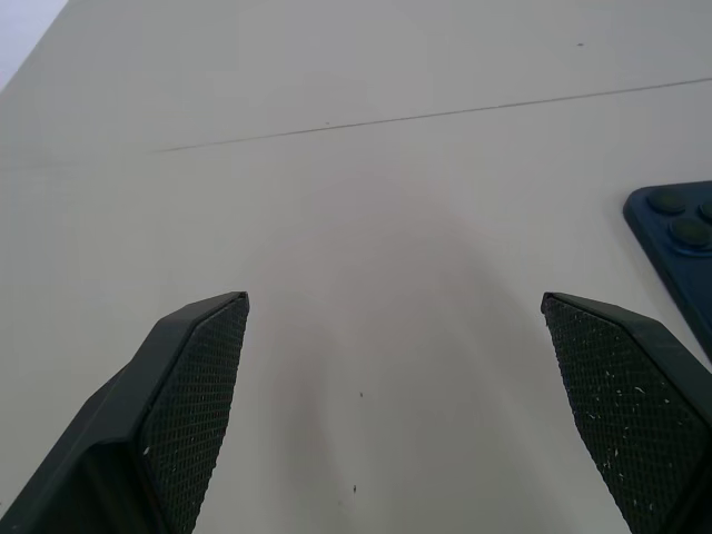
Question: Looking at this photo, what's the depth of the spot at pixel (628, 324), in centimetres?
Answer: About 7.2 cm

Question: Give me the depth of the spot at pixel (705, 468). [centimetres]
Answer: About 5.5 cm

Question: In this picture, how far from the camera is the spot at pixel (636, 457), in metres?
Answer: About 0.068 m

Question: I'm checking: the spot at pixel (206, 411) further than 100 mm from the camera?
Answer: No

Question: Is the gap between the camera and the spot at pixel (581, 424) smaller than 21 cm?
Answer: Yes

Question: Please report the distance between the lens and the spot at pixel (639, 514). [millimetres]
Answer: About 67 mm

